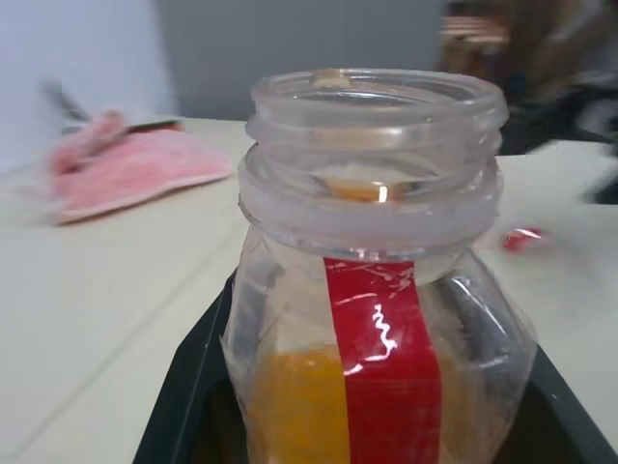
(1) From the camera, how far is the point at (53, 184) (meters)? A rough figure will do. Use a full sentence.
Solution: Relative to the camera, the point at (53, 184) sits at a depth of 0.45 m.
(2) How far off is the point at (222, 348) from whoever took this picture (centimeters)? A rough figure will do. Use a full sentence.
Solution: Looking through the camera, the point at (222, 348) is about 7 cm away.
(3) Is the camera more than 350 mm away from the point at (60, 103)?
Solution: Yes
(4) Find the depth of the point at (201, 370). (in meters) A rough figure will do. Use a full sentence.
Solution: In camera coordinates, the point at (201, 370) has a depth of 0.06 m.
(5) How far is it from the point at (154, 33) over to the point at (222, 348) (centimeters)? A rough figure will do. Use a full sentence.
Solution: Measured in 3D, the distance from the point at (154, 33) to the point at (222, 348) is 86 cm.
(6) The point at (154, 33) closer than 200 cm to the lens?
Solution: Yes
